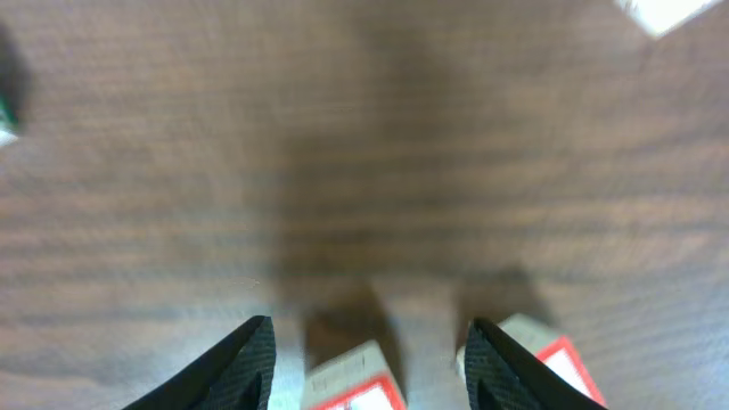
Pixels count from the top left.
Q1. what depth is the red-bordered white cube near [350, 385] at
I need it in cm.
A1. In this image, the depth of the red-bordered white cube near [350, 385] is roughly 11.1 centimetres.

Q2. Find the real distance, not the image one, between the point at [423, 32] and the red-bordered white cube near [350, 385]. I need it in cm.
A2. The direct distance between the point at [423, 32] and the red-bordered white cube near [350, 385] works out to 13.5 centimetres.

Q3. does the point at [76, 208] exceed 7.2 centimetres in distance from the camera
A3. yes

